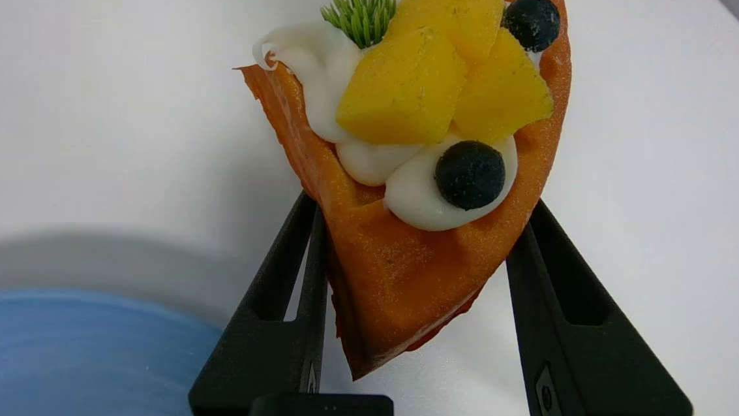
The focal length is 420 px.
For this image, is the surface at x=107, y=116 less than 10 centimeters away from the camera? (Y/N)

N

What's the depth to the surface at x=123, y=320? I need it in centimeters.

15.1

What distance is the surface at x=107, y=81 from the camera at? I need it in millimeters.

162

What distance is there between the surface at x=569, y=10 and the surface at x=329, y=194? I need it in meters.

0.182

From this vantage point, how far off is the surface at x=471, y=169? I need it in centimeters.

7.9

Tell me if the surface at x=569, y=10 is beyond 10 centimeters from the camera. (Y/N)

Y

